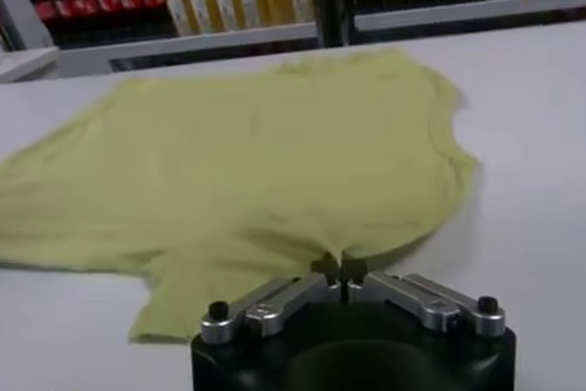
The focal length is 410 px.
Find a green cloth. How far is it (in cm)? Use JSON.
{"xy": [210, 178], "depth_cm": 39.5}
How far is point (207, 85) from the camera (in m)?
0.611
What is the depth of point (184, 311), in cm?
26.2
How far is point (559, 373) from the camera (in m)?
0.204
